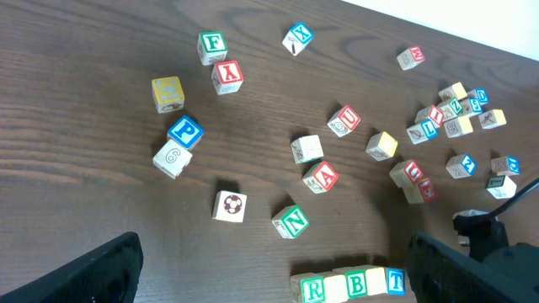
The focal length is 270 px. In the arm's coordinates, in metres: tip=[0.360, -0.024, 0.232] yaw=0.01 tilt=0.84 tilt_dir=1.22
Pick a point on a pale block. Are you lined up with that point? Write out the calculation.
Pale block: pixel (231, 201)
Spot straight below the gripper: (191, 242)
Error right in the image ≈ 0.035 m
Error up in the image ≈ 0.045 m
Image right, in the arm's axes = (cos(yaw), sin(yaw)) = (cos(0.01), sin(0.01)) = (1.000, 0.010)
Image up, in the arm's axes = (-sin(yaw), cos(yaw)) = (-0.010, 1.000)
Move = error right × image right + error up × image up = 0.035 × (1.000, 0.010) + 0.045 × (-0.010, 1.000) = (0.035, 0.045) m
Goal = tip + move = (0.360, -0.024) + (0.035, 0.045) = (0.395, 0.021) m
Distance to move = √(0.035² + 0.045²) = 0.057 m
Lined up (within 0.02 m)? 0.057 ≥ 0.02, so no
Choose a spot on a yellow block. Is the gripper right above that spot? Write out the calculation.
Yellow block: pixel (167, 89)
Spot straight below the gripper: (191, 242)
Error right in the image ≈ -0.046 m
Error up in the image ≈ 0.166 m
Image right, in the arm's axes = (cos(yaw), sin(yaw)) = (cos(0.01), sin(0.01)) = (1.000, 0.010)
Image up, in the arm's axes = (-sin(yaw), cos(yaw)) = (-0.010, 1.000)
Move = error right × image right + error up × image up = -0.046 × (1.000, 0.010) + 0.166 × (-0.010, 1.000) = (-0.048, 0.166) m
Goal = tip + move = (0.360, -0.024) + (-0.048, 0.166) = (0.312, 0.142) m
Distance to move = √((-0.048)² + 0.166²) = 0.173 m
Lined up (within 0.02 m)? 0.173 ≥ 0.02, so no
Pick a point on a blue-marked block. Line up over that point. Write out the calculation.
Blue-marked block: pixel (186, 131)
Spot straight below the gripper: (191, 242)
Error right in the image ≈ -0.020 m
Error up in the image ≈ 0.119 m
Image right, in the arm's axes = (cos(yaw), sin(yaw)) = (cos(0.01), sin(0.01)) = (1.000, 0.010)
Image up, in the arm's axes = (-sin(yaw), cos(yaw)) = (-0.010, 1.000)
Move = error right × image right + error up × image up = -0.020 × (1.000, 0.010) + 0.119 × (-0.010, 1.000) = (-0.021, 0.119) m
Goal = tip + move = (0.360, -0.024) + (-0.021, 0.119) = (0.339, 0.095) m
Distance to move = √((-0.021)² + 0.119²) = 0.121 m
Lined up to begin with (within 0.02 m)? 0.121 ≥ 0.02, so no
